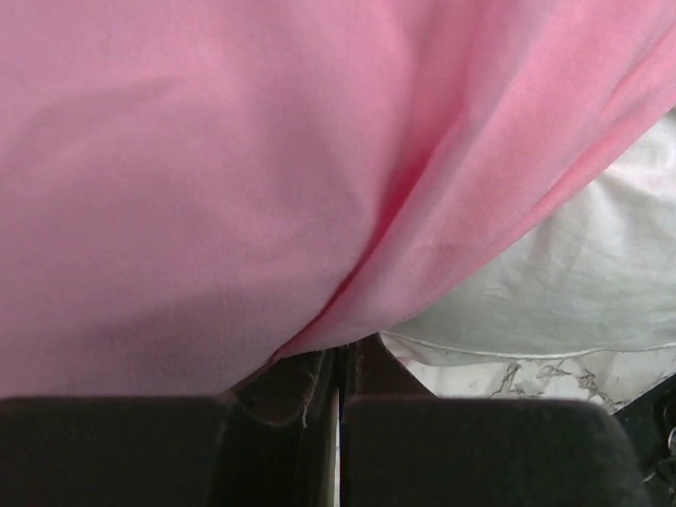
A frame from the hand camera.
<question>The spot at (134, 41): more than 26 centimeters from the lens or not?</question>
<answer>no</answer>
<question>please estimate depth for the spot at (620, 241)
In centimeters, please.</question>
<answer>The spot at (620, 241) sits about 13.8 centimeters away.</answer>
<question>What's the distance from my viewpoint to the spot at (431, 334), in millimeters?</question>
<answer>Its depth is about 158 millimeters.</answer>
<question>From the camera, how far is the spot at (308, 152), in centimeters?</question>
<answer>Estimated at 12.9 centimeters.</answer>
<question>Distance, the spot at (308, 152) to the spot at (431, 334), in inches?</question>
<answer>3.0 inches or so.</answer>
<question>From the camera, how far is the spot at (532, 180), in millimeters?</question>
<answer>I'd say 112 millimeters.</answer>
